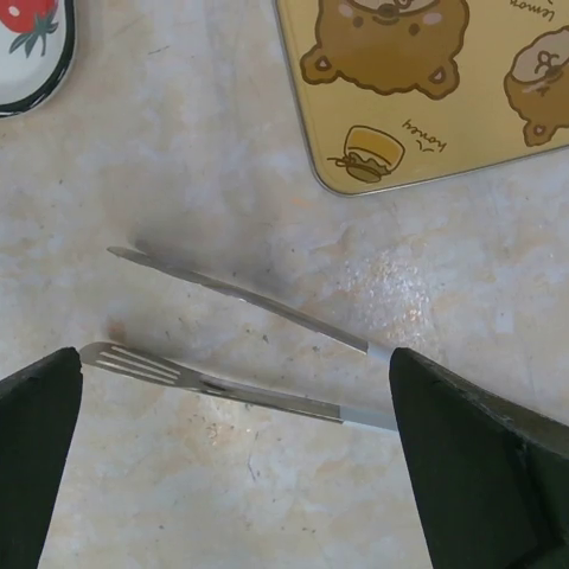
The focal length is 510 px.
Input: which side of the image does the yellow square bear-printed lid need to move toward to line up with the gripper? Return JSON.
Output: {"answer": "left"}
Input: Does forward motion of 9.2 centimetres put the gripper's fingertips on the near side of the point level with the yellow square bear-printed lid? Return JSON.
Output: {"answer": true}
